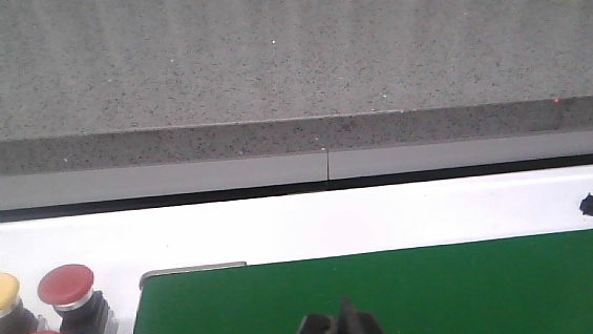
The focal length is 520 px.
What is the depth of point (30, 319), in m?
0.41
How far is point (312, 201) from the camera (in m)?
0.56
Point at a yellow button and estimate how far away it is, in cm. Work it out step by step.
Position in the image: (7, 280)
Edge pixels: (9, 274), (9, 307)
Size in pixels = 307 - 274 = 33 px
Physical size ≈ 2.5 cm
Depth = focal length * physical size / size in pixels = 520 * 2.5 / 33 = 39.4 cm
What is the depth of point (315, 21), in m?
0.69
